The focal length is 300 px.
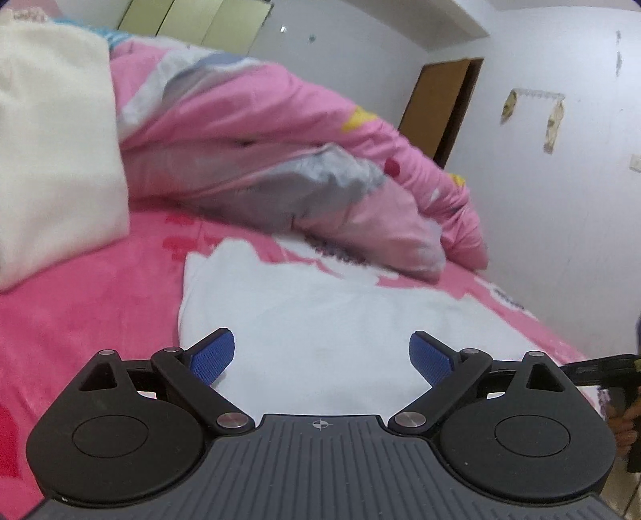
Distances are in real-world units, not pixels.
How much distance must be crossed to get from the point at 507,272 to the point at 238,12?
8.073 ft

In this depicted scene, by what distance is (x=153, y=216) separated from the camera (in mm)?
362

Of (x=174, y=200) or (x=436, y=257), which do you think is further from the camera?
(x=436, y=257)

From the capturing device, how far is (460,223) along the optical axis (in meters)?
0.875

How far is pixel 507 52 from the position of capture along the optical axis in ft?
5.138

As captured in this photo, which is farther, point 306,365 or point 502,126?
point 502,126

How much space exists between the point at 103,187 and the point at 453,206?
0.884m

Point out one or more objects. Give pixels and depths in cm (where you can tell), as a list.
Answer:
- pink bed sheet (80, 312): 14.8 cm
- brown door (441, 104): 217.4 cm
- white garment (321, 296): 30.6 cm
- cream pillow (51, 139)

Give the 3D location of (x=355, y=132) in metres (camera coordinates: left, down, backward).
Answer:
(-0.061, -0.237, -0.518)

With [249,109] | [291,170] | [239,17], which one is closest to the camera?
[249,109]

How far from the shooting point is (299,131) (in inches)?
17.88

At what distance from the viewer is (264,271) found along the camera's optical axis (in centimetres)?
30.9

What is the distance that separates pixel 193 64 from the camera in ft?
1.054

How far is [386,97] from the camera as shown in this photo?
257.5 cm

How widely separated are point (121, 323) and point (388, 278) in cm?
42.6

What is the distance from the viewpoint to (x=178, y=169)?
1.237 ft

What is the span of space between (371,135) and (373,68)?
2.463 meters

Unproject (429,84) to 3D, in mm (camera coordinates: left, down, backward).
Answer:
(-1015, -1675, -2359)
